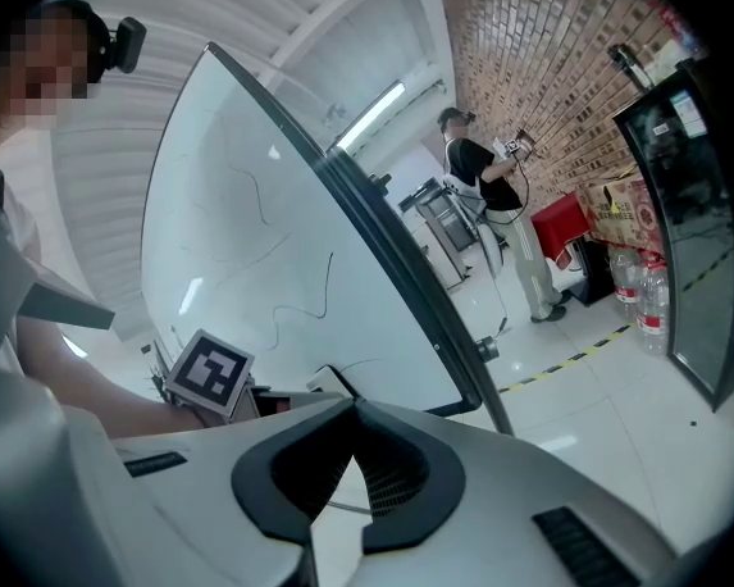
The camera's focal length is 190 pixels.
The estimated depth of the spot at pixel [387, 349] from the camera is 9.7 inches.
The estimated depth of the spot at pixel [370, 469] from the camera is 3.2 inches.
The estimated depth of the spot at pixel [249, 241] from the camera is 11.1 inches.
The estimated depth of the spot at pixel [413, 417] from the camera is 3.3 inches.
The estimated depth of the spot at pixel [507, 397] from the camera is 43.5 inches.
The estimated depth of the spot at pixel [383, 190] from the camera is 7.7 inches.
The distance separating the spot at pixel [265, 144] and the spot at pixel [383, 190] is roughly 7.9 inches.
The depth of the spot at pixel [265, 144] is 8.8 inches.
